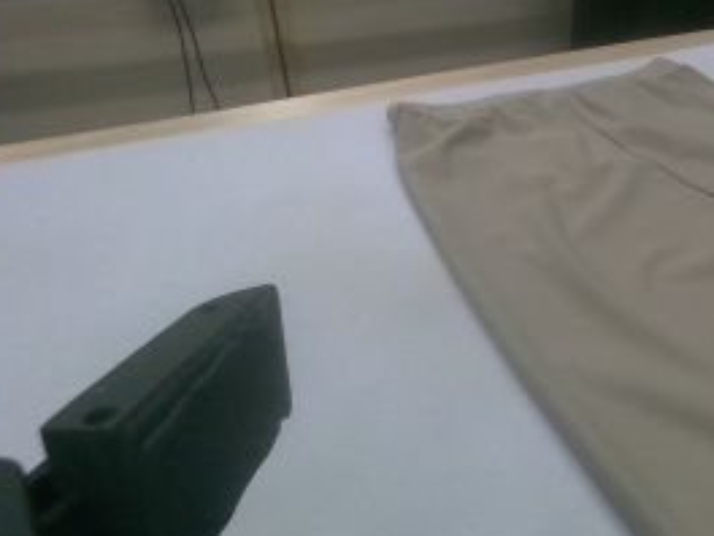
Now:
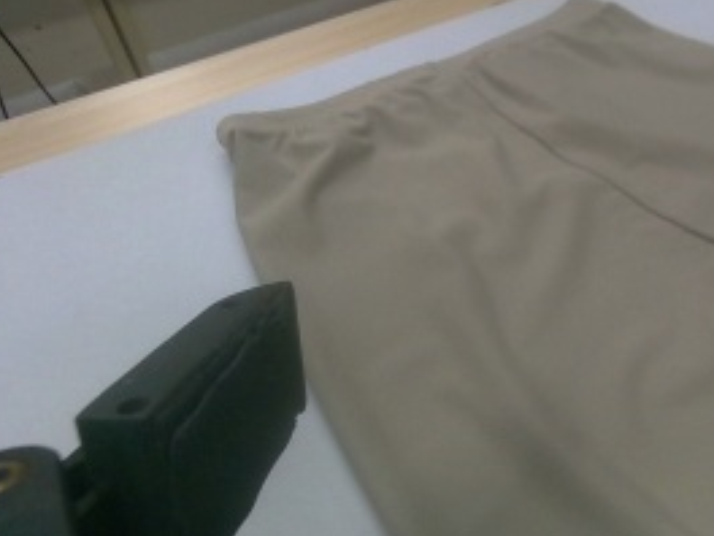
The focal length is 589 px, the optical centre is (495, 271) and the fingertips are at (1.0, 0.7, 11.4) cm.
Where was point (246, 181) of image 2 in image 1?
[405, 136]
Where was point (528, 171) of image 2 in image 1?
[599, 153]
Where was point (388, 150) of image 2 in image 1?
[501, 134]
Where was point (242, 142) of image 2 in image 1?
[406, 113]
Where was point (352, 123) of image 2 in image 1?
[480, 115]
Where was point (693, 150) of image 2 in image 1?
out of view
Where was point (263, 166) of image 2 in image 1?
[417, 129]
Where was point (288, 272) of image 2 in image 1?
[428, 186]
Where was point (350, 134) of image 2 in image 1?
[477, 120]
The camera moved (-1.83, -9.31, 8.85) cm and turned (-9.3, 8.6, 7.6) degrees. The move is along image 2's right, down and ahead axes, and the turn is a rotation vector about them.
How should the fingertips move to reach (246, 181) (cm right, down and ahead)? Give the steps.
Same point in image 1: (405, 136)
Lens distortion: small
With the camera's turn undone = (405, 136) rotated by (9.3, -8.6, -7.6) degrees = (279, 44)
Disparity in y = 44 - 181 = -137 px
Pixels from centre = 44 - 271 = -227 px
Depth = (focal length · move down - pixels from centre · move ahead) / disparity = (589 · (-9.31) - (-227) · 8.85) / (-137) = (-5483.59 - (-2008.95)) / (-137) = -3474.64 / (-137) = 25.4 cm
Right of the camera = (x - centre x) · depth / focal length = (246 - 495) · 25.4 / 589 = -10.7 cm
Down from the camera = (y - centre y) · depth / focal length = (181 - 271) · 25.4 / 589 = -3.9 cm
From the fingertips = (right, down, depth) - fingertips = (-10.7, -3.9, 25.4) - (1.0, 0.7, 11.4) = (-11.7, -4.6, 14.0) cm
Between the fingers? no
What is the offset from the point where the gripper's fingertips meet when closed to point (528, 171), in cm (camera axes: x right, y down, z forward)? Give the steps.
Same point in image 1: (599, 153)
Lens distortion: small
With the camera's turn undone = (599, 153) rotated by (9.3, -8.6, -7.6) degrees = (489, 44)
Disparity in y = 44 - 171 = -127 px
Pixels from centre = 44 - 271 = -227 px
Depth = (focal length · move down - pixels from centre · move ahead) / disparity = (589 · (-9.31) - (-227) · 8.85) / (-127) = (-5483.59 - (-2008.95)) / (-127) = -3474.64 / (-127) = 27.4 cm
Right of the camera = (x - centre x) · depth / focal length = (528 - 495) · 27.4 / 589 = 1.5 cm
Down from the camera = (y - centre y) · depth / focal length = (171 - 271) · 27.4 / 589 = -4.7 cm
From the fingertips = (right, down, depth) - fingertips = (1.5, -4.7, 27.4) - (1.0, 0.7, 11.4) = (0.5, -5.4, 16.0) cm
Between the fingers? no
